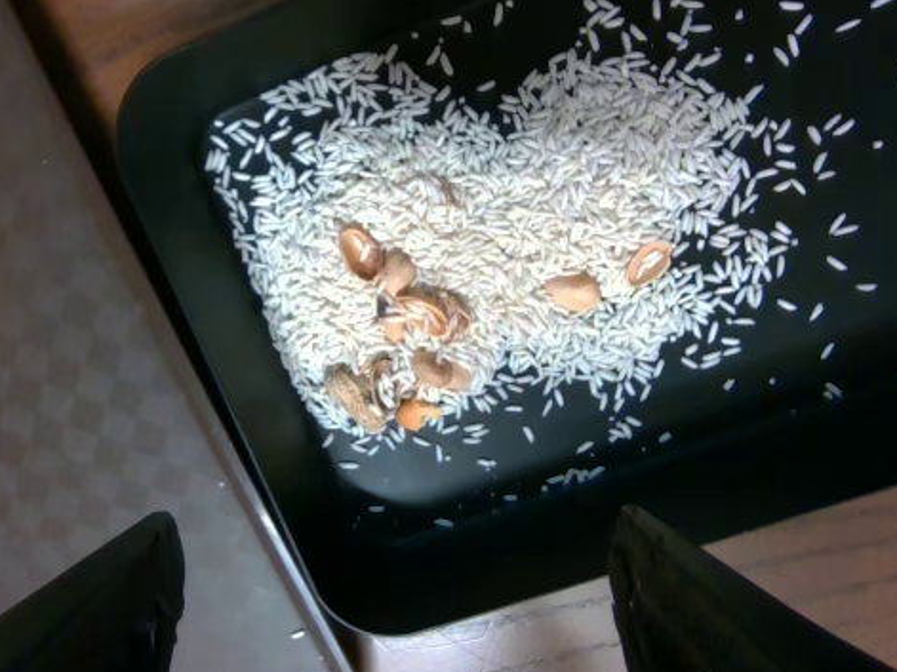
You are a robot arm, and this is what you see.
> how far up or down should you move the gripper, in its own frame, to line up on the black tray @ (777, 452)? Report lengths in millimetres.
Down by 51 mm.
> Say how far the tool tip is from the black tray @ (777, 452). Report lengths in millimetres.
~175 mm.
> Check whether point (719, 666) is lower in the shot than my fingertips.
Yes.
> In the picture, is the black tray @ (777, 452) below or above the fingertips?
Above.
